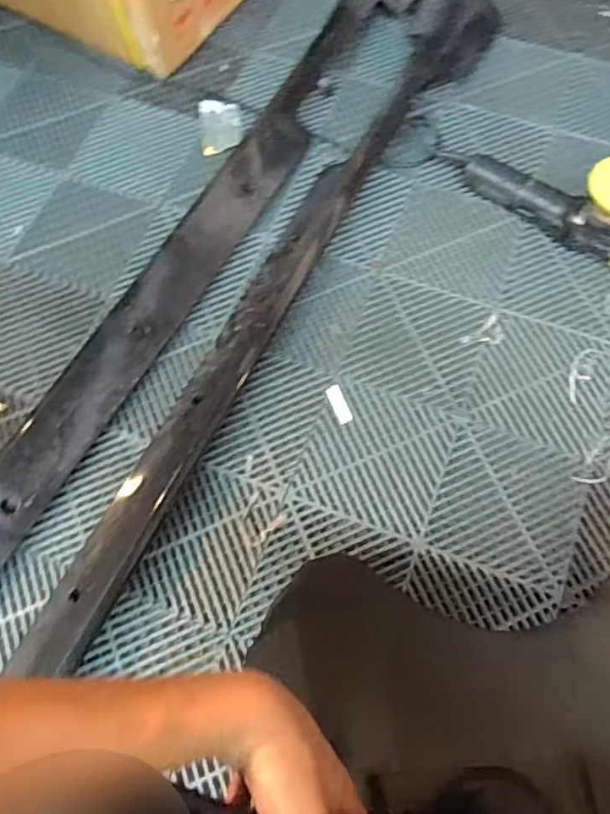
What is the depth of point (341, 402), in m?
0.884
